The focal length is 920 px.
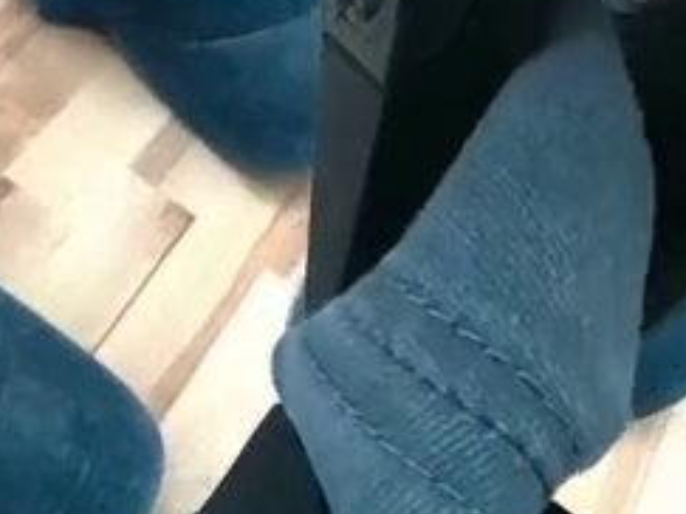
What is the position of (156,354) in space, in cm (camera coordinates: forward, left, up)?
(43.7, 9.1, -4.7)

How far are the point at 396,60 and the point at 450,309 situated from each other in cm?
2.6

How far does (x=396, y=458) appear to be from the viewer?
7.5 cm

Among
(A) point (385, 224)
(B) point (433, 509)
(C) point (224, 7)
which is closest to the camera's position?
(B) point (433, 509)

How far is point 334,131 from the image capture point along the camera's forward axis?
0.347ft

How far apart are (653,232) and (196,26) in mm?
402

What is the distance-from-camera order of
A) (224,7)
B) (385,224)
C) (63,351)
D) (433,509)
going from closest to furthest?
(433,509) < (385,224) < (63,351) < (224,7)

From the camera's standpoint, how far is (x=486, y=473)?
74 mm

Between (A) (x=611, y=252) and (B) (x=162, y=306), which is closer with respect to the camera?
(A) (x=611, y=252)

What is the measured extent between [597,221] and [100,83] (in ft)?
1.426

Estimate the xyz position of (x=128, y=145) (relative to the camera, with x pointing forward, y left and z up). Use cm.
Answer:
(47.4, 11.2, 5.8)

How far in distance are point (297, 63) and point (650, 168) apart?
0.404 metres

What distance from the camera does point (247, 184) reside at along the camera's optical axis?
1.624 ft

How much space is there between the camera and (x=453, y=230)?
80mm

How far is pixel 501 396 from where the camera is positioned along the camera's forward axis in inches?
3.02

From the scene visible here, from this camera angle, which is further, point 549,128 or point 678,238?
point 678,238

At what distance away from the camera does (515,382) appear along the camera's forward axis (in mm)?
77

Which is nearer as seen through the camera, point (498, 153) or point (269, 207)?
point (498, 153)

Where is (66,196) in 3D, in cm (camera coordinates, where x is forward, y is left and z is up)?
(44.9, 13.8, 3.0)

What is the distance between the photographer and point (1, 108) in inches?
17.84

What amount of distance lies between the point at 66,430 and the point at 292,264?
6.43 inches

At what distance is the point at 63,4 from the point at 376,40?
0.425m

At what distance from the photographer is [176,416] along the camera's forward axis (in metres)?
0.429
